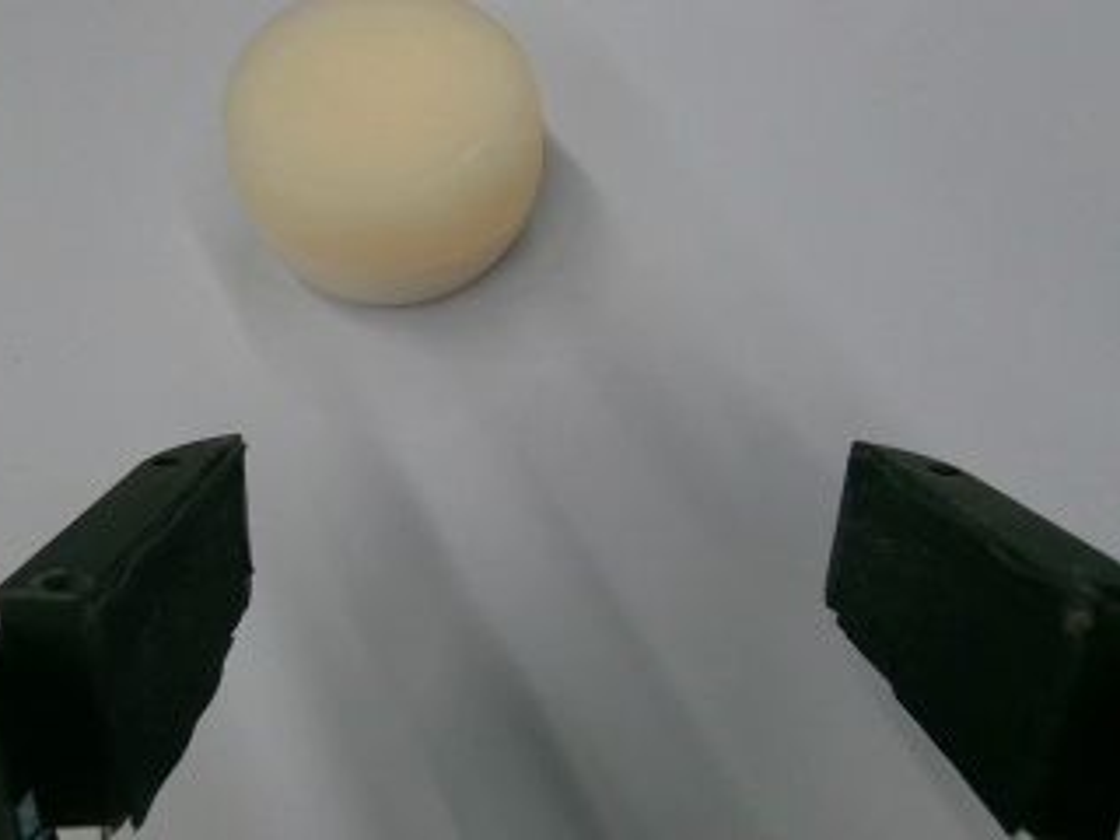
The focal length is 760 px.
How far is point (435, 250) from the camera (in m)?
0.15
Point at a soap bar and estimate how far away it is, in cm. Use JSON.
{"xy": [379, 103], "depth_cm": 14.0}
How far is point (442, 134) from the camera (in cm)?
13.9
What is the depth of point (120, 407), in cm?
16.0
